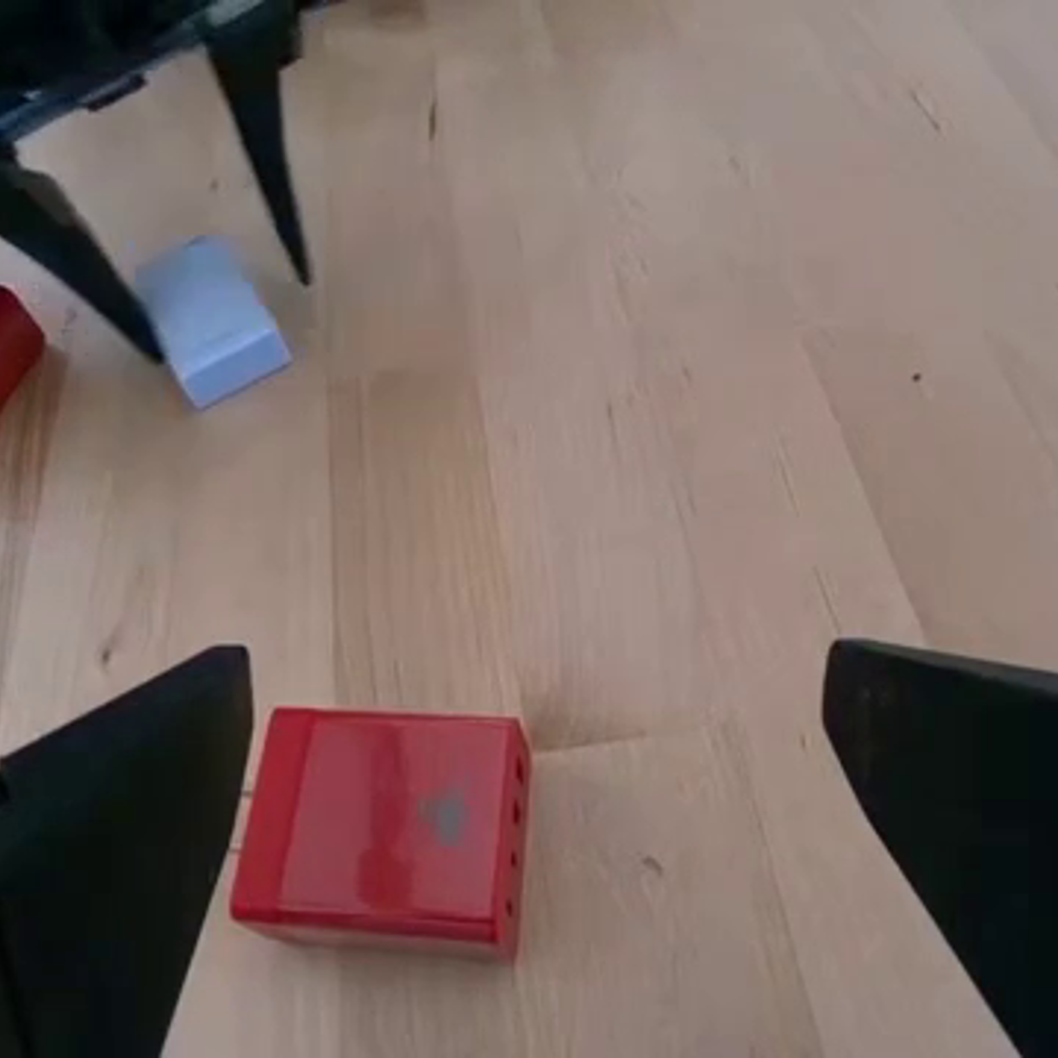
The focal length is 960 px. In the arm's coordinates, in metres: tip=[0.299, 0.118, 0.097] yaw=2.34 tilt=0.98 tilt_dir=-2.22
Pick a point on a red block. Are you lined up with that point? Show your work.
Red block: at (380, 830)
Going straight down, the gripper lands at: (629, 911)
Error right in the picture ~ -0.047 m
Error up in the picture ~ 0.012 m
Picture right, in the arm's axes = (cos(yaw), sin(yaw)) = (cos(2.34), sin(2.34)) = (-0.696, 0.718)
Picture up, in the arm's axes = (-sin(yaw), cos(yaw)) = (-0.718, -0.696)
Move = error right * picture right + error up * picture up = -0.047 * (-0.696, 0.718) + 0.012 * (-0.718, -0.696) = (0.024, -0.042) m
Goal = tip + move = (0.299, 0.118) + (0.024, -0.042) = (0.323, 0.076) m
Distance to move = sqrt(0.024**2 + (-0.042)**2) = 0.048 m
Lined up (within 0.02 m)? 0.048 >= 0.02, so no
